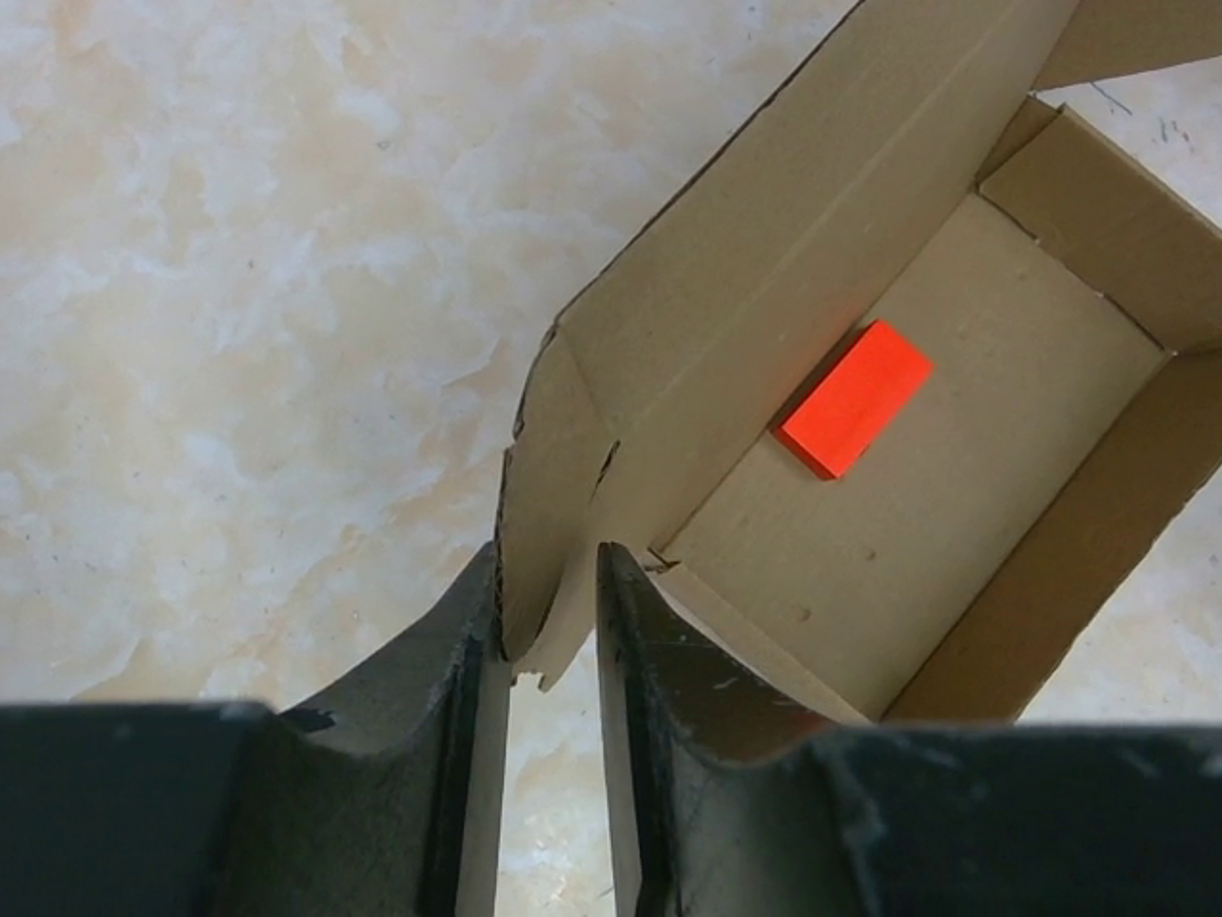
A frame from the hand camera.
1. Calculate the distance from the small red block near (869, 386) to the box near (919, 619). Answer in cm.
about 7.8 centimeters
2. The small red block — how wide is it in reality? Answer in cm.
about 2.6 centimeters
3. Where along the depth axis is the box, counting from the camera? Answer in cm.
about 26.8 centimeters
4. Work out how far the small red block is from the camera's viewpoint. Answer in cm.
about 26.6 centimeters
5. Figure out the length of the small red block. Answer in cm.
about 5.3 centimeters
